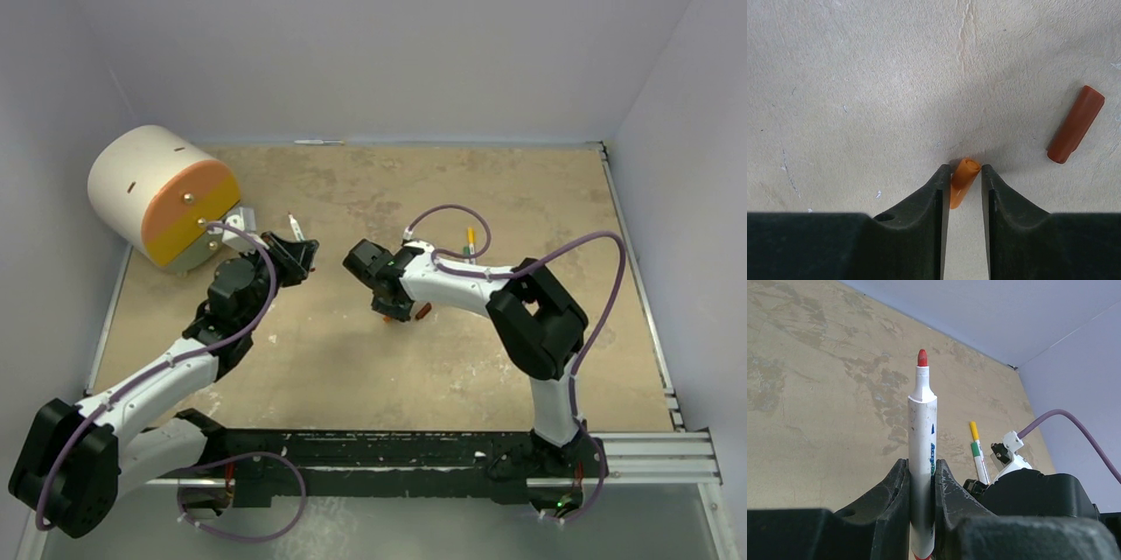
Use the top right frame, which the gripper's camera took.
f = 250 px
### Estimate the physical length of the dark red-brown cap at (1075, 124) from the picture. (in mm) A rough figure will do.
Probably 42 mm.

### Report the point-to-point distance between the dark red-brown cap at (1075, 124) and the orange cap at (958, 190). (in mm) A rough figure will do.
It comes to 74 mm.

### Planning a pinch grasp on the dark red-brown cap at (1075, 124): how wide is it, in mm? A rough figure will do.
13 mm, roughly.

